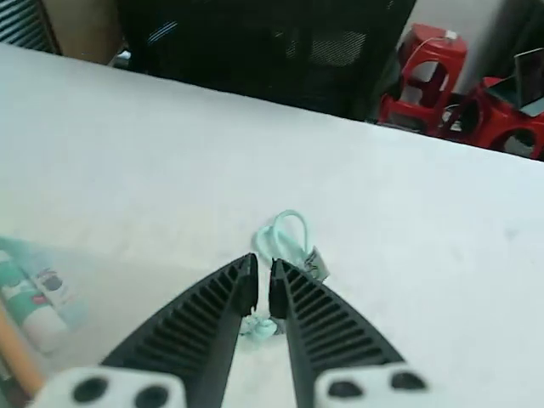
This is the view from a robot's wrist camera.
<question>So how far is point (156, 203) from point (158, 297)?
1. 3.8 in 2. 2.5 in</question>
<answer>1</answer>
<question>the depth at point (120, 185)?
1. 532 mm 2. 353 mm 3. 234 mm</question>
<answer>2</answer>
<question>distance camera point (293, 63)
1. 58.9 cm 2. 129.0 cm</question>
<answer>1</answer>
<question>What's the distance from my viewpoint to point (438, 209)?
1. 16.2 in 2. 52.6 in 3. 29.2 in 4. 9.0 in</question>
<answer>1</answer>
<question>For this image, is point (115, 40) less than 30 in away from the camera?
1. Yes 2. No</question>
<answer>2</answer>
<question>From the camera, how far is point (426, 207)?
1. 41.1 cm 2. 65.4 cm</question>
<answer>1</answer>
